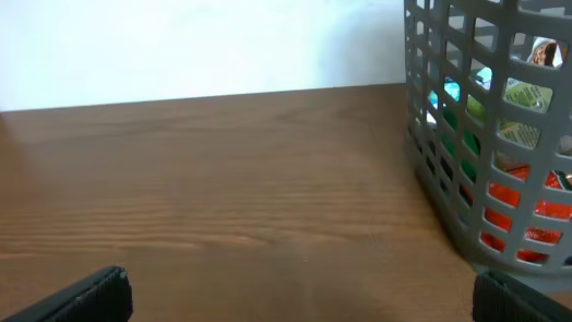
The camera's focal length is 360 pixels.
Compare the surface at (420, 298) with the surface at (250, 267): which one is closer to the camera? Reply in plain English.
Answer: Going with the surface at (420, 298).
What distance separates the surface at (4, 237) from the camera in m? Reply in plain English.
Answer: The depth is 0.372 m.
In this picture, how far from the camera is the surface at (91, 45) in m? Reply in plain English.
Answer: The surface at (91, 45) sits about 0.587 m away.
